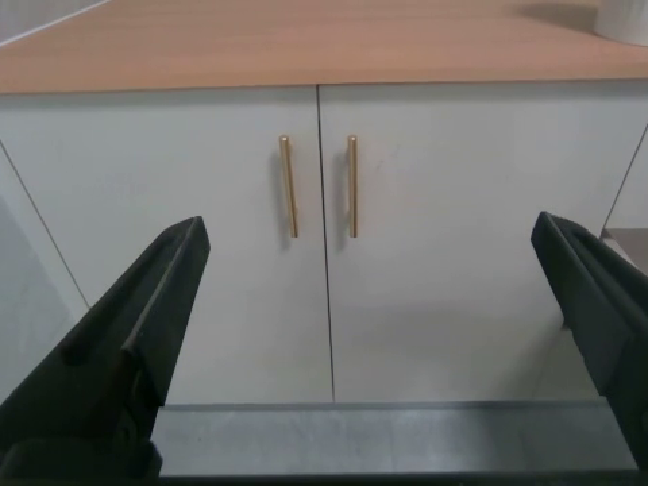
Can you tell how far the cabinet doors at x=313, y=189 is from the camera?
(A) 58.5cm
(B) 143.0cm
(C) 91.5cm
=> (A)
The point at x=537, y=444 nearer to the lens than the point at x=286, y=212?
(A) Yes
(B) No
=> (B)
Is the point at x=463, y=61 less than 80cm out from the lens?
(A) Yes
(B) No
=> (A)
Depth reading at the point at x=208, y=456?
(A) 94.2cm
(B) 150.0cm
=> (A)
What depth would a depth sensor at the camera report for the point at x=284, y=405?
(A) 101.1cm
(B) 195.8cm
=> (A)
